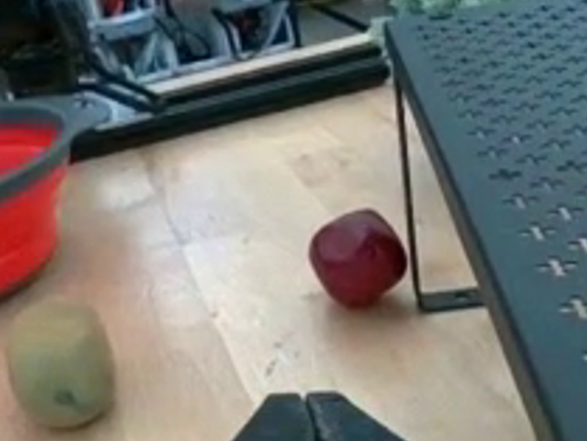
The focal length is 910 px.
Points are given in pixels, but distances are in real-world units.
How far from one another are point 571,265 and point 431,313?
25.7 cm

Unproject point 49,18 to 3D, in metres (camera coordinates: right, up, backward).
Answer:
(-0.181, 0.148, -0.661)

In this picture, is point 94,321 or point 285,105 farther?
point 285,105

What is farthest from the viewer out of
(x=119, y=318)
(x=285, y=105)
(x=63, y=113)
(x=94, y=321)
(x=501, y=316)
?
(x=285, y=105)

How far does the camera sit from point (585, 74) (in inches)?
11.45

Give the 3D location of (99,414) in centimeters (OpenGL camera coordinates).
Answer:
(-8.6, -8.6, -38.8)

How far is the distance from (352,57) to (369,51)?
1.5cm

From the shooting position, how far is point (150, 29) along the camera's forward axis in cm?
240.5

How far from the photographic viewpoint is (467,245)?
212 millimetres

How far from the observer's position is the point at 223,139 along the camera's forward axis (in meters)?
0.726

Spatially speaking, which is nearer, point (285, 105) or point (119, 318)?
point (119, 318)

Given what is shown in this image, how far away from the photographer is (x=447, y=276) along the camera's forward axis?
466 mm

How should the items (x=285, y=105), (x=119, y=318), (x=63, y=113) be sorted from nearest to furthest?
(x=119, y=318) → (x=63, y=113) → (x=285, y=105)

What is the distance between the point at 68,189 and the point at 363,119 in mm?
233

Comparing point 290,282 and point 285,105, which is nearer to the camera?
point 290,282

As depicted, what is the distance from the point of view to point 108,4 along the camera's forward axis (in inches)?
93.83

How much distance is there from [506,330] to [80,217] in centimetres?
48.7

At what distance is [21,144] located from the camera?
566mm

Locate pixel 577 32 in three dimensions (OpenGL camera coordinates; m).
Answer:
(0.099, 0.066, -0.334)

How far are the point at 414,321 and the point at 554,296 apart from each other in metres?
0.261

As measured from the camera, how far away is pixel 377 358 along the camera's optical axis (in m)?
0.410

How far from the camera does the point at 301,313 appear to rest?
456 mm

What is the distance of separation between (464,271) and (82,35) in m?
0.387
